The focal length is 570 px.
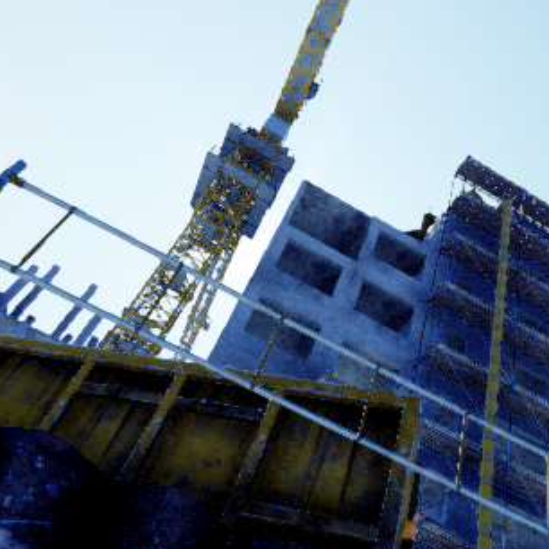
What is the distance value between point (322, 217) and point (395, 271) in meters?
5.45

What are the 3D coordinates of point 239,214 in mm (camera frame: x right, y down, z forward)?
(-2476, -4400, 46168)

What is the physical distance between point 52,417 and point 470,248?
28187mm

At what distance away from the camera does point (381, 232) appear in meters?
30.2

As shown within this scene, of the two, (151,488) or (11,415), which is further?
(11,415)

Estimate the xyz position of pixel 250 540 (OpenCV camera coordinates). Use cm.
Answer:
(-9, 105, 217)

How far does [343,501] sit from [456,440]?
19.6 meters

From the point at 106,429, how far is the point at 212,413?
78 cm

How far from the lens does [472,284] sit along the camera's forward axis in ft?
98.8

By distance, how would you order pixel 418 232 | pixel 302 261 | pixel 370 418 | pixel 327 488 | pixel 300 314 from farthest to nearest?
pixel 418 232 → pixel 302 261 → pixel 300 314 → pixel 370 418 → pixel 327 488

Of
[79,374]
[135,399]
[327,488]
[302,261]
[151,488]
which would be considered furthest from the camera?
[302,261]

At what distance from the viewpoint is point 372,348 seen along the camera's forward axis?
24.6m

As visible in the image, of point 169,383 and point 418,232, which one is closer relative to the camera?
point 169,383

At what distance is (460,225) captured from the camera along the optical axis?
33210 millimetres

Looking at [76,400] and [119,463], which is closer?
[119,463]

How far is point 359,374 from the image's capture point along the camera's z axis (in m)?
26.5

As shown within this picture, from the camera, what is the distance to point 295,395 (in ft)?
13.7

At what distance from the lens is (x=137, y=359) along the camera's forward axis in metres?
4.62

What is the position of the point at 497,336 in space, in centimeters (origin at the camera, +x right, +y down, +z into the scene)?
(995, 279, 2436)

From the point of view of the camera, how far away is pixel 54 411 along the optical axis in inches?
171

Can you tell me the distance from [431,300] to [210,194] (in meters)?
21.6

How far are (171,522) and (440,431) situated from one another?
825 inches

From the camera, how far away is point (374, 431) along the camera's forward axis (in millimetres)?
3821
